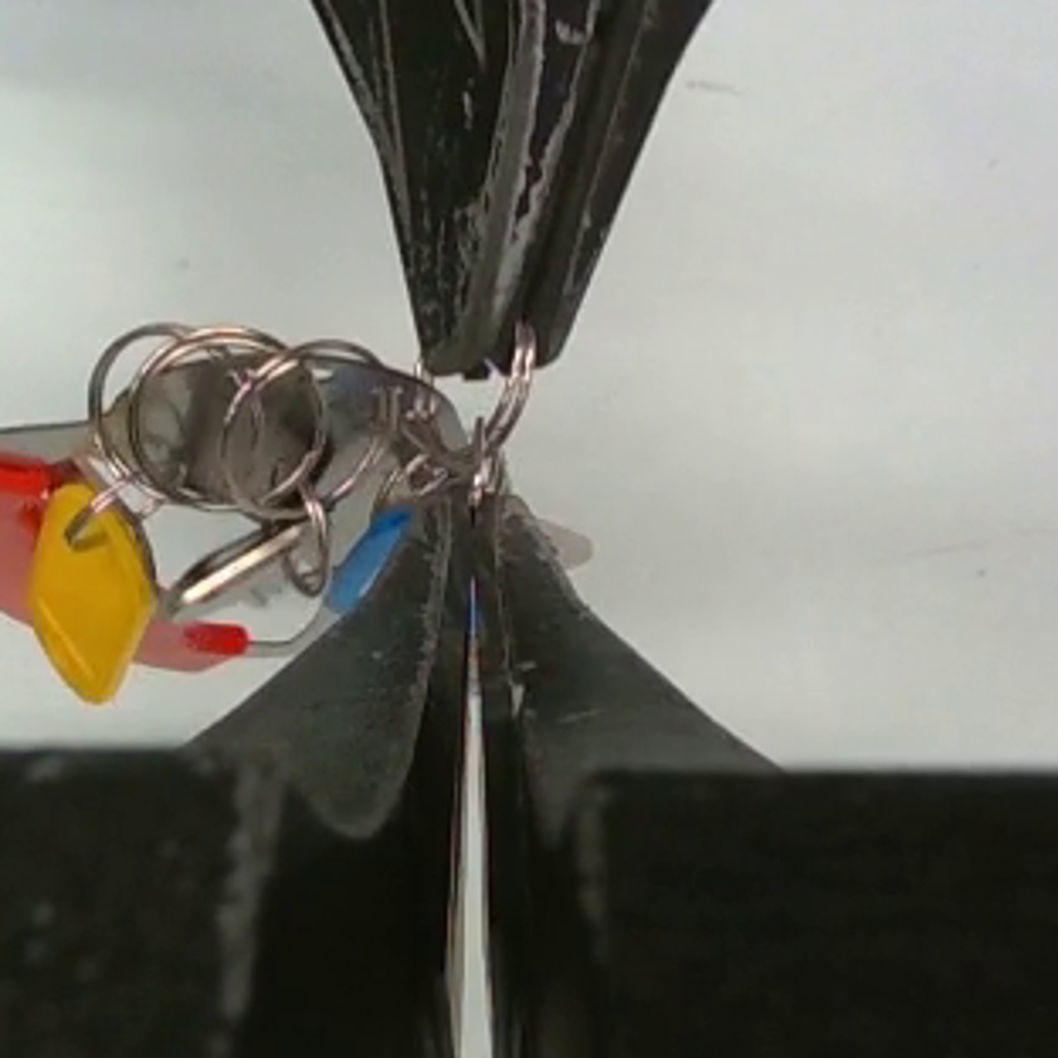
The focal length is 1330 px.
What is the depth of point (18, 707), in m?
0.354
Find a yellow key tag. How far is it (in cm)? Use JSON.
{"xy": [96, 591], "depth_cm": 18.8}
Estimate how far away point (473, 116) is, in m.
0.152
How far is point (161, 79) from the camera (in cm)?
45.3
